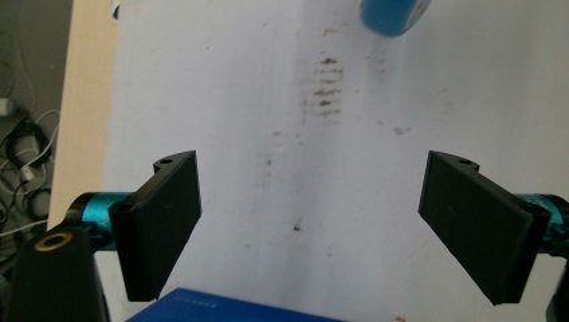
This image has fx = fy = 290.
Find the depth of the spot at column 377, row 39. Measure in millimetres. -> about 303 mm
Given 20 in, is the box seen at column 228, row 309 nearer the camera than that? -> yes
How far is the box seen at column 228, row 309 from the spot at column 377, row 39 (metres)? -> about 0.316 m
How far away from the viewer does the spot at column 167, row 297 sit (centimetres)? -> about 30.1 cm
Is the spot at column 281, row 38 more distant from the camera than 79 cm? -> no
